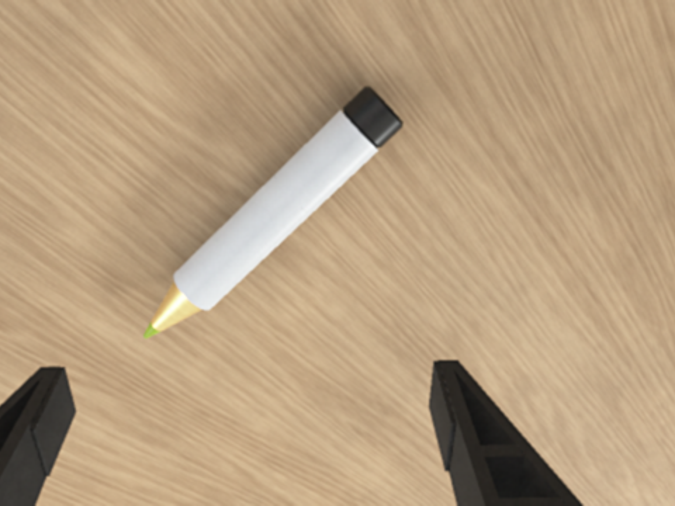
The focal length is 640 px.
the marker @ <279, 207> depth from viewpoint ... 7.3 in
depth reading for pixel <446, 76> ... 7.7 in
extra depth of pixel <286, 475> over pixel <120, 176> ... 4.0 in
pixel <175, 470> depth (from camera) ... 10.2 in
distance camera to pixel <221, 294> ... 7.8 in
